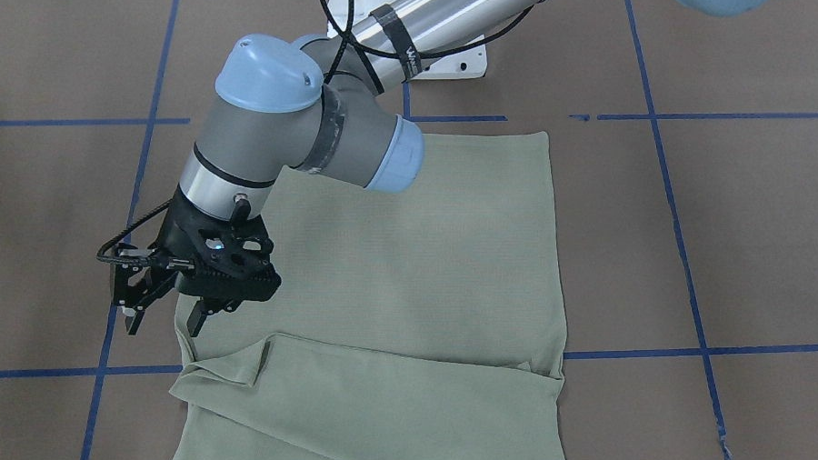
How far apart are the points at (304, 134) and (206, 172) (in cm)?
9.1
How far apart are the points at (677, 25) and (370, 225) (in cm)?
67.2
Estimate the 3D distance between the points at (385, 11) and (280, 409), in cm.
48.8
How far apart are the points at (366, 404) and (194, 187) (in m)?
0.369
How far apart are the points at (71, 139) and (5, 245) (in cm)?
19.1
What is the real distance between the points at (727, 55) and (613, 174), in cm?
33.7
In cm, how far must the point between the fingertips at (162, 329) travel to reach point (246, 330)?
17.5
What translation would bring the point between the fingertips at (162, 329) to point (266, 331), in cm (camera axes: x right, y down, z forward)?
6.1, 1.6, 16.9
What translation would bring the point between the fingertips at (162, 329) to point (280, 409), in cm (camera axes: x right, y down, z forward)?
9.2, 11.1, 12.3
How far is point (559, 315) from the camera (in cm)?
86.0
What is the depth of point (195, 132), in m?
0.967
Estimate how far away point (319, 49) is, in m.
0.657
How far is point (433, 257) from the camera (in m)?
0.890
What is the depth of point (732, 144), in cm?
101.1
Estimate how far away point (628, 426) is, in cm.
81.1
